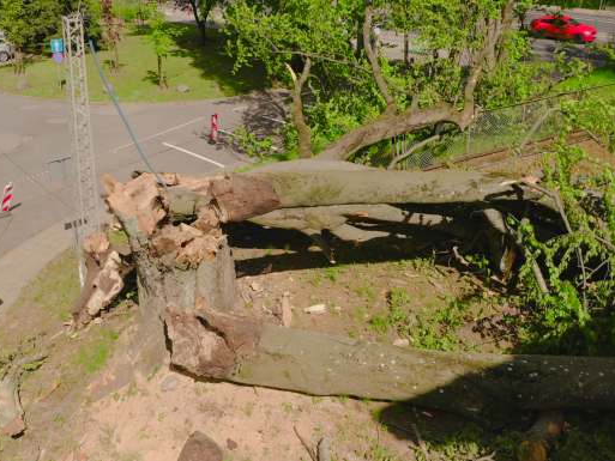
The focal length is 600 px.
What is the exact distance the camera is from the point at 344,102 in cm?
1455

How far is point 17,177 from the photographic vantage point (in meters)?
16.7

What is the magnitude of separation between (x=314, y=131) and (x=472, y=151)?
151 inches

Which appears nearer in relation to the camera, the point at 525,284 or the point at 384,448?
the point at 384,448

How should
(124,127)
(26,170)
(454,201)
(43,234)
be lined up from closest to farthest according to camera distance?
(454,201)
(43,234)
(26,170)
(124,127)

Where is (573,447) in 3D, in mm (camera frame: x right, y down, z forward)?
(2851, 2329, 6625)

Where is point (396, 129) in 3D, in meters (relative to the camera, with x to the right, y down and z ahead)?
(1.60, -1.82, 11.00)

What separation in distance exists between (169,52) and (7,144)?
43.1 feet

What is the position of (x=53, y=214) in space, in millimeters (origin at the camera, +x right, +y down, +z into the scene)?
(-6301, -386, 14705)

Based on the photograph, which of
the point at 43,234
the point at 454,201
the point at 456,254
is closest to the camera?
the point at 454,201

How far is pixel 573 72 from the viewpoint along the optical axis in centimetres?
1326

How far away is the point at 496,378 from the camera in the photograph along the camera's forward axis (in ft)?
22.6

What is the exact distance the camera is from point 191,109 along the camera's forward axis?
23236mm

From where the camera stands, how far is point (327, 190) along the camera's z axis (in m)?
8.17

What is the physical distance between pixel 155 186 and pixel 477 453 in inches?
189

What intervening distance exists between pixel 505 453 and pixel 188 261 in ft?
13.6

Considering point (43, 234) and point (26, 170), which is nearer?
point (43, 234)

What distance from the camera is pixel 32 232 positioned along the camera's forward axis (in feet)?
45.5

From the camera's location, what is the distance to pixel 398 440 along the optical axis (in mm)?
7014

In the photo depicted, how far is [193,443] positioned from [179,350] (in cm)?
106

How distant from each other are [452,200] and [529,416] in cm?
305

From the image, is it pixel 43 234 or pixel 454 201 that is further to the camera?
pixel 43 234

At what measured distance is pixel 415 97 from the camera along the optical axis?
12508 millimetres
